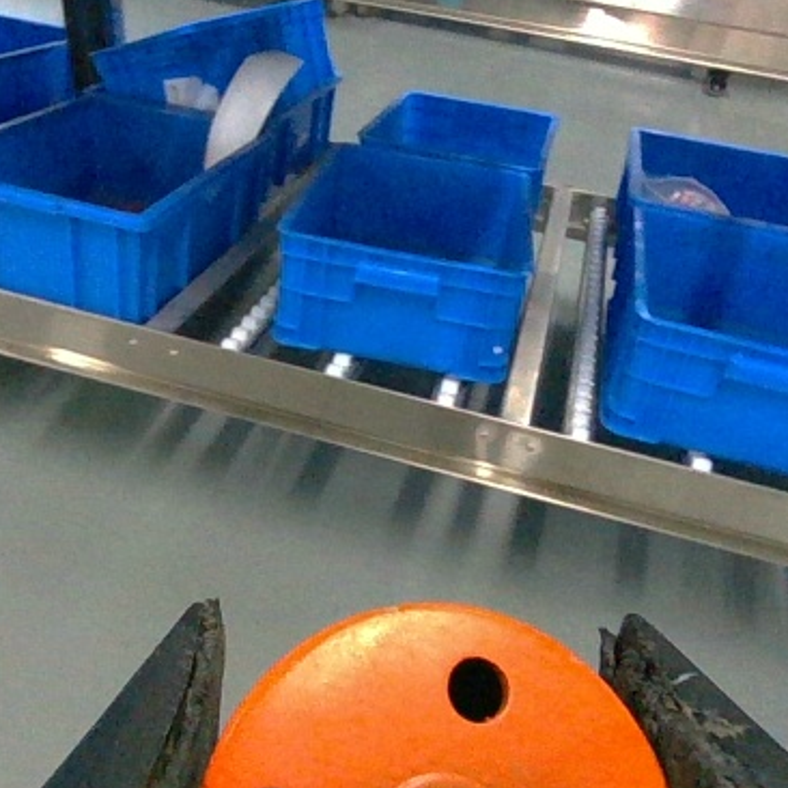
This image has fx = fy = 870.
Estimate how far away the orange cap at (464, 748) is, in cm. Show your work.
Actual size ≈ 3.9 cm
Endpoints: (218, 748), (649, 748)
Size in the image = 649 - 218 = 431 px
Depth = focal length × actual size / size in the image = 870 × 3.9 / 431 = 7.9 cm
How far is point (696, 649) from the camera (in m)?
1.202
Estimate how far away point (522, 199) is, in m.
1.331
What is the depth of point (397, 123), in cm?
173.8
